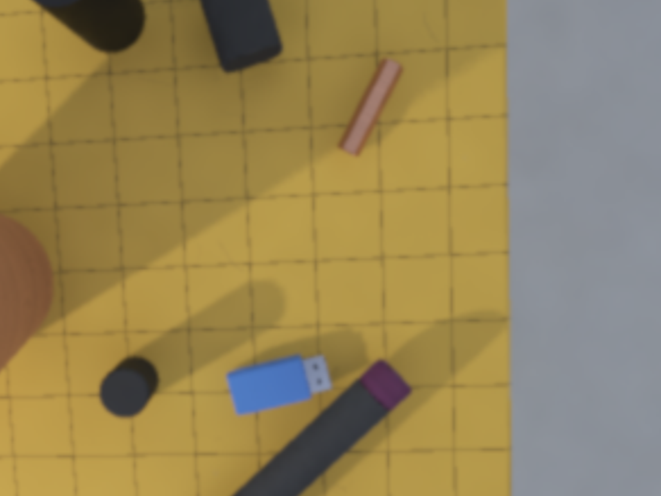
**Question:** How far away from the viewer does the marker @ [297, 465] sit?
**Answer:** Approximately 306 millimeters

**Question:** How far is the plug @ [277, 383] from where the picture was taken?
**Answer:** Approximately 312 millimeters

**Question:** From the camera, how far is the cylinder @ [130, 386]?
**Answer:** Approximately 293 millimeters

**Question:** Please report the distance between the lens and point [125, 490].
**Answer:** Approximately 321 millimeters

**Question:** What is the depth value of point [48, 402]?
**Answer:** Approximately 317 millimeters

